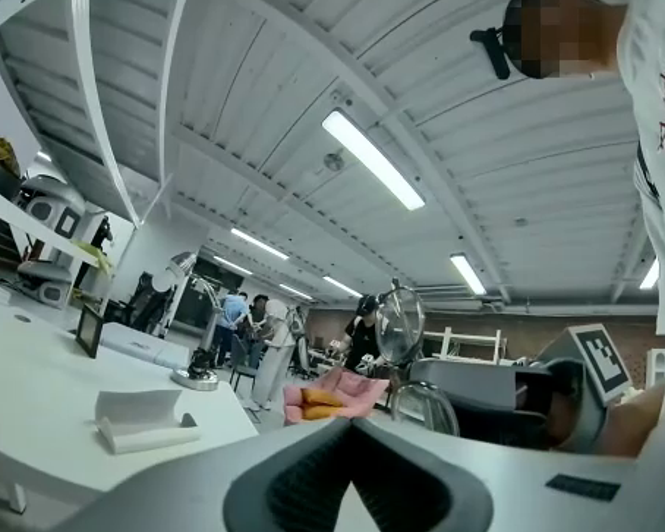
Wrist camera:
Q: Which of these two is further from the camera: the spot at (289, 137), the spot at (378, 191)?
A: The spot at (378, 191) is farther.
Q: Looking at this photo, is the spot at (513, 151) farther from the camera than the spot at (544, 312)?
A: nope
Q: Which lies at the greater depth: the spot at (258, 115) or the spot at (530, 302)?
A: The more distant is the spot at (530, 302).
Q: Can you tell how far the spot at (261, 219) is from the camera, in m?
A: 4.16 meters.
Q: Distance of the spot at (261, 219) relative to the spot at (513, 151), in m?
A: About 3.91 meters.
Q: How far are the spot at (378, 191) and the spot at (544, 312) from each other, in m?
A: I get 3.79 meters.
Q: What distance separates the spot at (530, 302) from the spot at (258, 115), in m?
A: Estimated: 5.16 meters.
